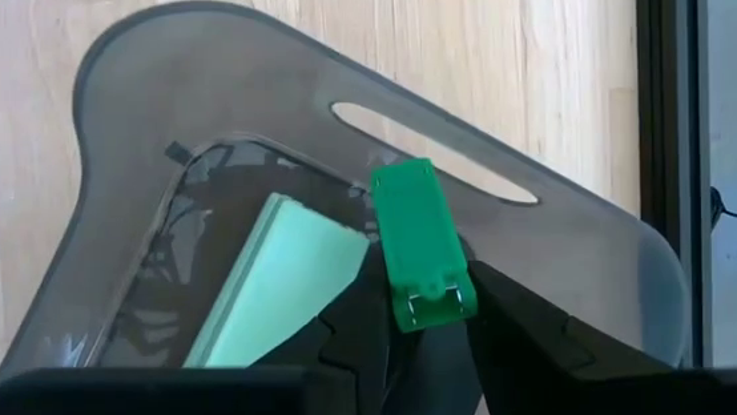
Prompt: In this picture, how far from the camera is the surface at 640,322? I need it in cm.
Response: 10.6cm

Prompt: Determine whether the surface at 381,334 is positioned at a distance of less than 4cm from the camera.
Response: no

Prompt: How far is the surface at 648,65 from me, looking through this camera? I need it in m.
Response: 0.196m

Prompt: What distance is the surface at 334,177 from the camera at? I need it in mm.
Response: 161mm

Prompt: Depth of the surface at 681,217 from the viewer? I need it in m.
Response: 0.188m

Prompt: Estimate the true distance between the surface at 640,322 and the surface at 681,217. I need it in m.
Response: 0.113m

